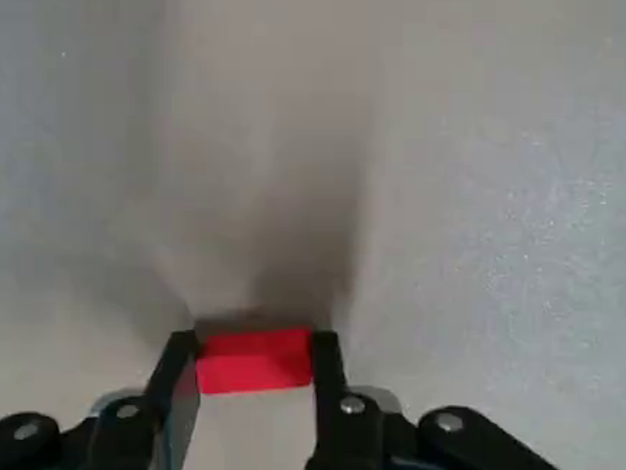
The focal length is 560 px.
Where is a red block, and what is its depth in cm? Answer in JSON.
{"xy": [266, 360], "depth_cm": 15.0}
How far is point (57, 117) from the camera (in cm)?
15.0
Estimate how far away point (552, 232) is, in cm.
15.0
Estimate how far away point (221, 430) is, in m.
0.17
